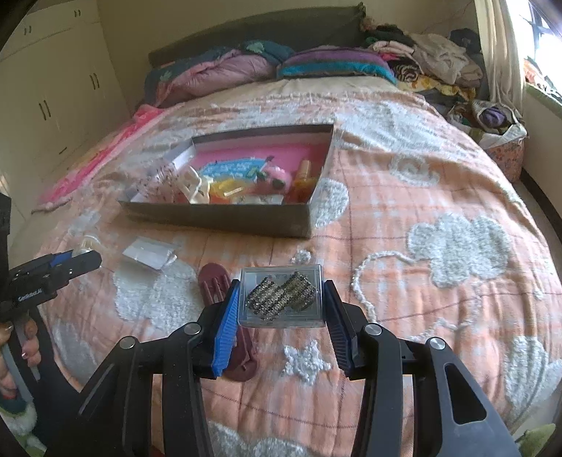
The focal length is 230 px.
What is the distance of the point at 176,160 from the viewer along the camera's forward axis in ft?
1.31

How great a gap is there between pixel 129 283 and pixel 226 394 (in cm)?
17.6

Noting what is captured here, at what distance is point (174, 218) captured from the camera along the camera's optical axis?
259mm

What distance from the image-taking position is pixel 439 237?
0.19m

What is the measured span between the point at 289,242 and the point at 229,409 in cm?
16.4

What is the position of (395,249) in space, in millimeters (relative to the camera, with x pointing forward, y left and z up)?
(192, -108, -20)

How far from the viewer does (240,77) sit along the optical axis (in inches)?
43.88

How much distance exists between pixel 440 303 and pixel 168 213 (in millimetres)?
306

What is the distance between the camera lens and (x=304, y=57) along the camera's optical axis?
947mm

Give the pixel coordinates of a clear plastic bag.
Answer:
[149,253]

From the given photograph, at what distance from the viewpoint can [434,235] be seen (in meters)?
0.19

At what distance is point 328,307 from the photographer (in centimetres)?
10.0

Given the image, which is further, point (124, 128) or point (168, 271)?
point (124, 128)

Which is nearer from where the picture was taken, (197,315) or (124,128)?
(197,315)

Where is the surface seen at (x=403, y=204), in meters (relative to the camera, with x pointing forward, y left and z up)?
(0.228, -0.140, 0.027)

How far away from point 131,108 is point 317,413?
128.77 inches

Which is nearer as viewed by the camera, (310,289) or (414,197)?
(310,289)

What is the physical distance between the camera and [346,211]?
0.774 feet
